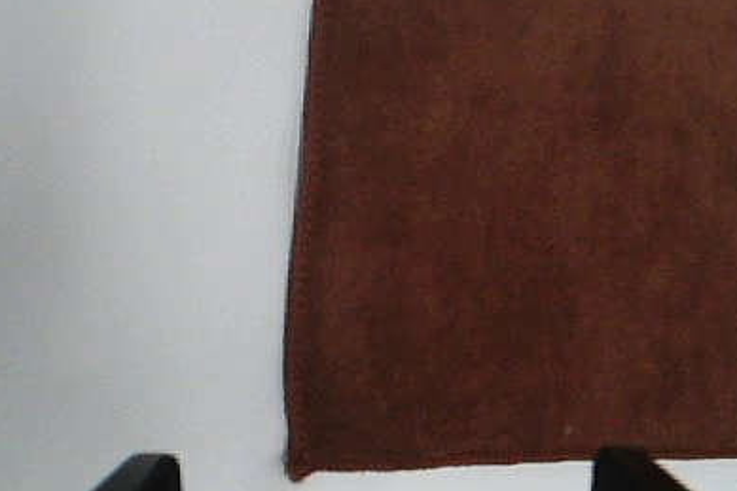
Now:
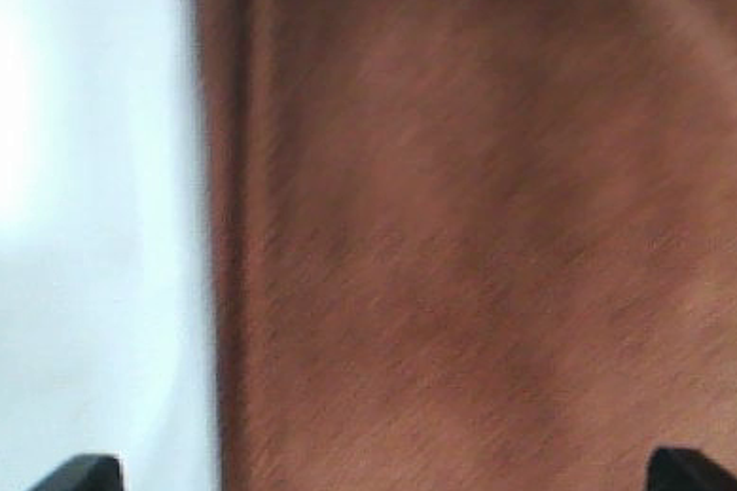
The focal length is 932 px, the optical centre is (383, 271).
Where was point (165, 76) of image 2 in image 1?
out of view
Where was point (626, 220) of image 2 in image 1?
out of view
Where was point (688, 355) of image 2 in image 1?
out of view
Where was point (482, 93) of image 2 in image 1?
out of view
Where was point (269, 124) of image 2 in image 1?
out of view
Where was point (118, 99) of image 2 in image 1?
out of view
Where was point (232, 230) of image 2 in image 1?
out of view
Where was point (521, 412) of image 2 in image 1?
out of view
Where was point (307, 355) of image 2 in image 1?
out of view
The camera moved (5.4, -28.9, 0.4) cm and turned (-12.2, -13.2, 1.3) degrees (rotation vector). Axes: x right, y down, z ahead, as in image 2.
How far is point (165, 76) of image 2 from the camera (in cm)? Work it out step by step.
In image 1: out of view, so can't triangulate
Estimated depth ≈ 16.6 cm
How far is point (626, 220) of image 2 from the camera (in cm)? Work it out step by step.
In image 1: out of view, so can't triangulate
Estimated depth ≈ 20.1 cm
